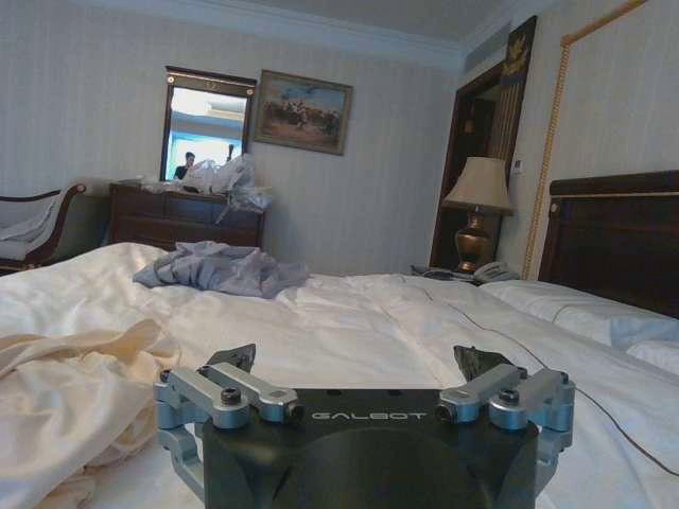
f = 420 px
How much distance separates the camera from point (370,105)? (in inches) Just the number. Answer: 146.4
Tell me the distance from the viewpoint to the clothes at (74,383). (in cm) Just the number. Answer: 46.7
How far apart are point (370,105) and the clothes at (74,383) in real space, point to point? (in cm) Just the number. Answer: 363.5
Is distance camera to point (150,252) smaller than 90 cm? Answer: No
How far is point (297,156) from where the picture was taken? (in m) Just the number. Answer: 3.704
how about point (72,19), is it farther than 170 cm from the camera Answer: Yes
